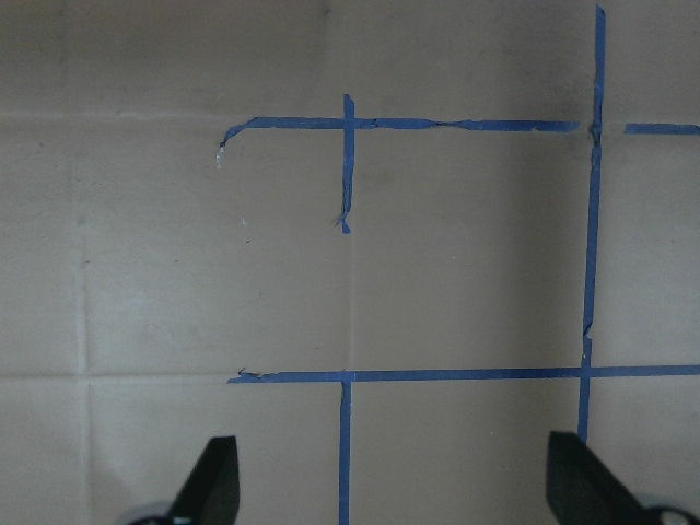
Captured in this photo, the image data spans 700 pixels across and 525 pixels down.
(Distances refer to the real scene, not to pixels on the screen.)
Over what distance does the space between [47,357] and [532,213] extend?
0.479 meters

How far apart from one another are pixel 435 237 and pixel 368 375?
14.9 cm

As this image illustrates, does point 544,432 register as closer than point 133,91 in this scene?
No

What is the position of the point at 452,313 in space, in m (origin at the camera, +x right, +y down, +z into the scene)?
(0.098, 0.050, 0.497)

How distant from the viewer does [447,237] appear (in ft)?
1.606

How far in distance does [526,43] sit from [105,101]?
39.1 cm

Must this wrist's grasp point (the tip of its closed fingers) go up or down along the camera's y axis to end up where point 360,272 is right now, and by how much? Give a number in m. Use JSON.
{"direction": "up", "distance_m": 0.048}

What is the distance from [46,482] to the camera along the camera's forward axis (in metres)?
0.485

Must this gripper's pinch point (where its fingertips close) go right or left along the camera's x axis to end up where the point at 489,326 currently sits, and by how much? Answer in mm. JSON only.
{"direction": "right", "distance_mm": 123}

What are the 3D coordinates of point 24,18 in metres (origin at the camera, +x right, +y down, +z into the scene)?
(-0.290, -0.217, 0.447)

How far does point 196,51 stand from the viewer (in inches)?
18.06

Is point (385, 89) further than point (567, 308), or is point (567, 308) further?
point (567, 308)

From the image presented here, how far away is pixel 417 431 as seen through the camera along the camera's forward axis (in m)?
0.504

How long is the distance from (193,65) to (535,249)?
1.196ft

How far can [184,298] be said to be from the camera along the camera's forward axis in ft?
1.570

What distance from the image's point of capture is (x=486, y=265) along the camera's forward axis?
494mm

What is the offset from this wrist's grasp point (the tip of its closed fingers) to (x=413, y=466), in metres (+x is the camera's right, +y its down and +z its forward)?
(0.050, 0.146, 0.347)

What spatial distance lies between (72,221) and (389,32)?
339 mm

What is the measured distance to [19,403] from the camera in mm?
477

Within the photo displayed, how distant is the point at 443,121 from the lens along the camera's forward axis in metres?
0.479

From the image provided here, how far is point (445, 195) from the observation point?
48.6 cm

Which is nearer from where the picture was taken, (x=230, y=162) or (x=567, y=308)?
(x=230, y=162)

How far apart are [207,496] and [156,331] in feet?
1.294

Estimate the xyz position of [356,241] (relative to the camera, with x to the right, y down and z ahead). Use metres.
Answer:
(0.004, -0.020, 0.484)

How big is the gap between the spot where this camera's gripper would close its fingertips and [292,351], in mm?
338
